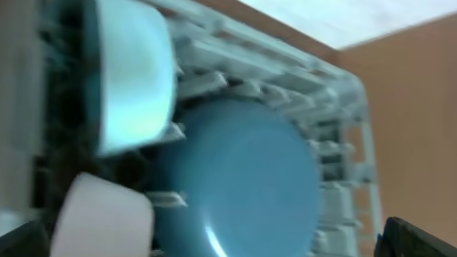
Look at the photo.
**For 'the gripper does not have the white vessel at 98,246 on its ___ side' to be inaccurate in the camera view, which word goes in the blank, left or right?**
left

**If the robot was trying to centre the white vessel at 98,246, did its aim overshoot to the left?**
no

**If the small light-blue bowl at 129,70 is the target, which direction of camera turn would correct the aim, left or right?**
left

